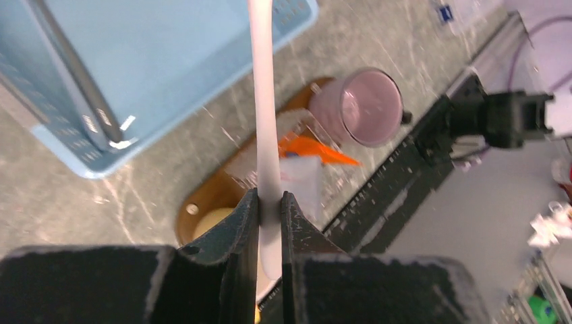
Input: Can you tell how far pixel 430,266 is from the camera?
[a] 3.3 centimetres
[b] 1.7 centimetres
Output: a
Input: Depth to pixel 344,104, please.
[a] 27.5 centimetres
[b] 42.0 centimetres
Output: b
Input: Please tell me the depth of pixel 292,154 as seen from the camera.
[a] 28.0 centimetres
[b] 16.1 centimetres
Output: a
